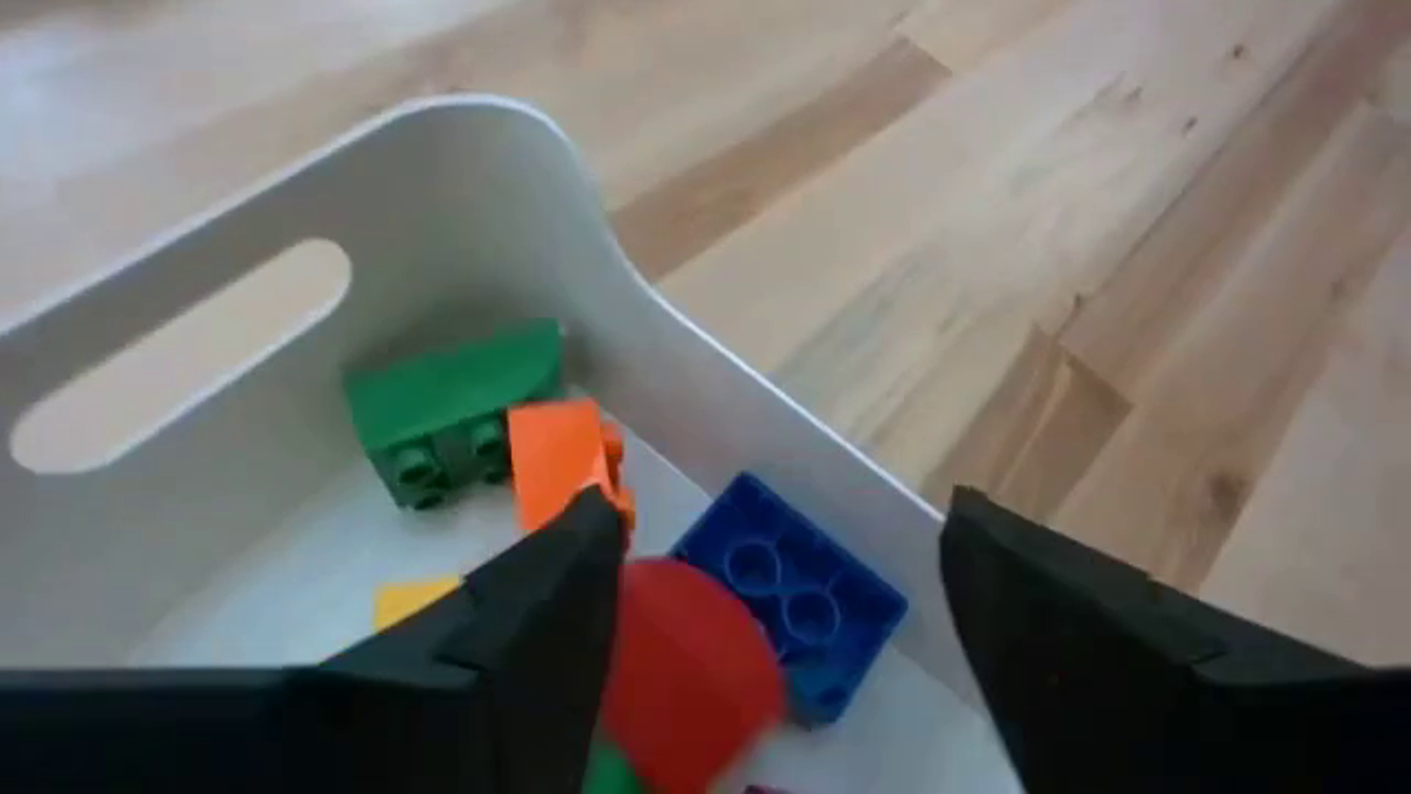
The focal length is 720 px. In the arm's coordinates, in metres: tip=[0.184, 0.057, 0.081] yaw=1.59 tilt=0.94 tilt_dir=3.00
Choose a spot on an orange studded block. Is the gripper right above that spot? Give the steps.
Orange studded block: pixel (565, 444)
Going straight down, the gripper lands at: (727, 596)
Error right in the image: about -0.033 m
Error up in the image: about 0.028 m
Image right, in the arm's axes = (cos(yaw), sin(yaw)) = (cos(1.59), sin(1.59)) = (-0.019, 1.000)
Image up, in the arm's axes = (-sin(yaw), cos(yaw)) = (-1.000, -0.019)
Move = error right * image right + error up * image up = -0.033 * (-0.019, 1.000) + 0.028 * (-1.000, -0.019) = (-0.027, -0.034) m
Target = tip + move = (0.184, 0.057) + (-0.027, -0.034) = (0.157, 0.023) m
Distance to move = sqrt((-0.027)^2 + (-0.034)^2) = 0.043 m
Lined up (within 0.02 m)? 0.043 >= 0.02, so no
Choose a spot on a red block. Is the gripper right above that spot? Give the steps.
Red block: pixel (693, 698)
Going straight down, the gripper lands at: (727, 596)
Error right in the image: about -0.007 m
Error up in the image: about -0.019 m
Image right, in the arm's axes = (cos(yaw), sin(yaw)) = (cos(1.59), sin(1.59)) = (-0.019, 1.000)
Image up, in the arm's axes = (-sin(yaw), cos(yaw)) = (-1.000, -0.019)
Move = error right * image right + error up * image up = -0.007 * (-0.019, 1.000) + (-0.019) * (-1.000, -0.019) = (0.019, -0.007) m
Target = tip + move = (0.184, 0.057) + (0.019, -0.007) = (0.203, 0.050) m
Distance to move = sqrt(0.019^2 + (-0.007)^2) = 0.02025 m
Lined up (within 0.02 m)? 0.02025 >= 0.02, so no
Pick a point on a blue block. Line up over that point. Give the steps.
Blue block: pixel (825, 605)
Going straight down, the gripper lands at: (727, 596)
Error right in the image: about 0.024 m
Error up in the image: about 0.003 m
Image right, in the arm's axes = (cos(yaw), sin(yaw)) = (cos(1.59), sin(1.59)) = (-0.019, 1.000)
Image up, in the arm's axes = (-sin(yaw), cos(yaw)) = (-1.000, -0.019)
Move = error right * image right + error up * image up = 0.024 * (-0.019, 1.000) + 0.003 * (-1.000, -0.019) = (-0.003, 0.024) m
Target = tip + move = (0.184, 0.057) + (-0.003, 0.024) = (0.181, 0.081) m
Distance to move = sqrt((-0.003)^2 + 0.024^2) = 0.024 m
Lined up before the move (within 0.02 m)? 0.024 >= 0.02, so no
